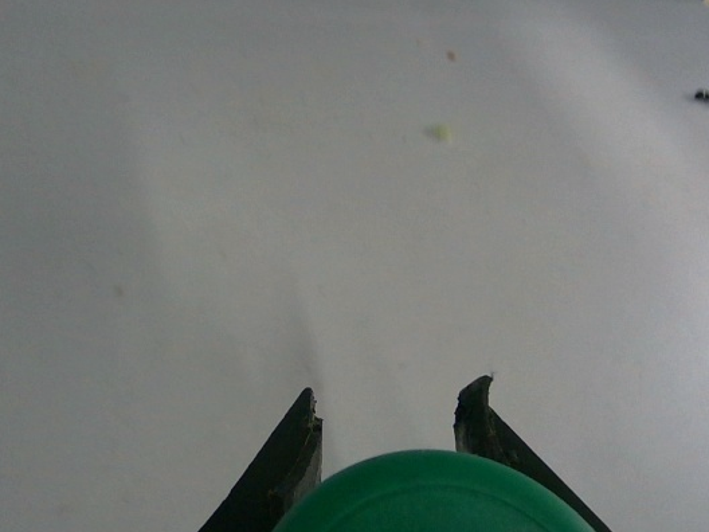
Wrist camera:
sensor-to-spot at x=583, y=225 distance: 9 inches
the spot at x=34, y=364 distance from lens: 6 inches
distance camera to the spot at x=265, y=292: 7 inches
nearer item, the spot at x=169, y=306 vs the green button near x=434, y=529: The green button near x=434, y=529
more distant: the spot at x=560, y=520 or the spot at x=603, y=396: The spot at x=603, y=396
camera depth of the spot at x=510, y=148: 10 inches
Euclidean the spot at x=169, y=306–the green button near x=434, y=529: 5 inches
